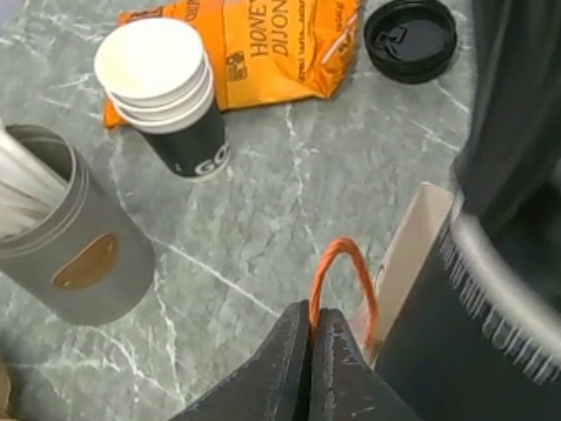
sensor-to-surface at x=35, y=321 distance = 60.2 centimeters
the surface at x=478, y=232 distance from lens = 14.2 centimeters
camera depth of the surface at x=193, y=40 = 54.5 centimeters
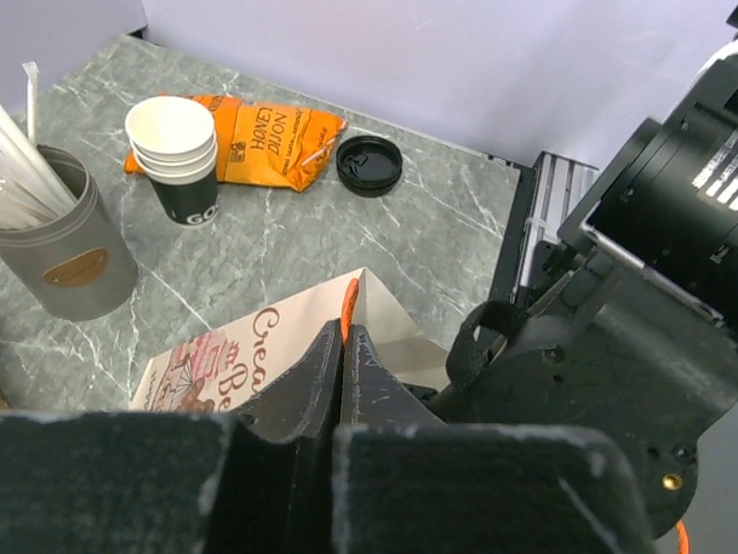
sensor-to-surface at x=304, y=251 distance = 59.8 centimeters
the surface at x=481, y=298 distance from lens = 59.5 centimeters
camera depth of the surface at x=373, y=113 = 81.2 centimeters
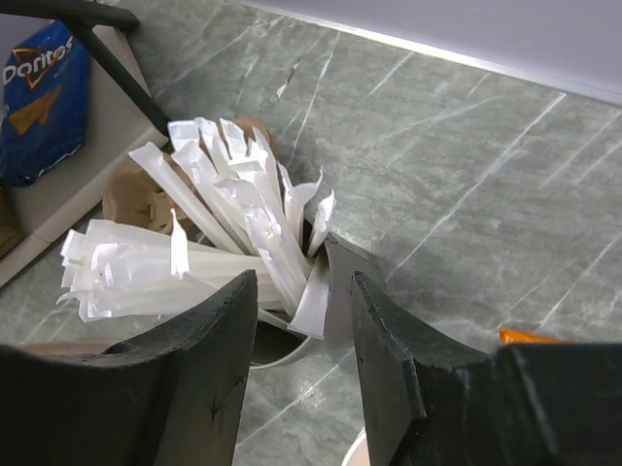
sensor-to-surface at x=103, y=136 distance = 48.9 centimeters
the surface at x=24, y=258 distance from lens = 52.4 centimeters
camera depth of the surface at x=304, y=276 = 20.6 centimeters
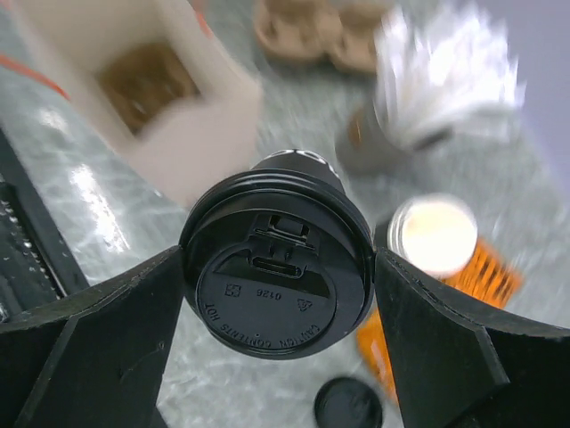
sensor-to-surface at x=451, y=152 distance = 57.2 centimeters
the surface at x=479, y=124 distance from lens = 35.6 centimeters
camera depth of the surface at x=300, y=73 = 54.6 centimeters
